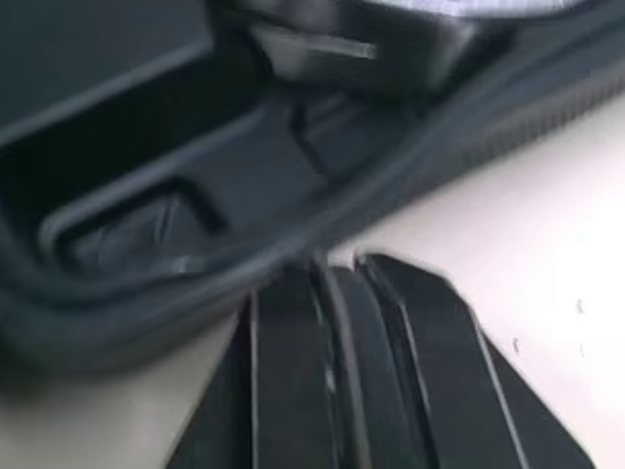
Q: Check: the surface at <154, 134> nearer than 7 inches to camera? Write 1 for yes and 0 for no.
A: 1
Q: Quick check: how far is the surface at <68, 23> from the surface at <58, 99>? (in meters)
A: 0.014 meters
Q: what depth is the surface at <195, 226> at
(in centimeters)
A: 11.0 centimeters
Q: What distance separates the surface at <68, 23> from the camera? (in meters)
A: 0.115 meters
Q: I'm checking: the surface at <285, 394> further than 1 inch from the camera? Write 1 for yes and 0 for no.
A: 1
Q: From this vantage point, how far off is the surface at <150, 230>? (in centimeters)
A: 10.9 centimeters
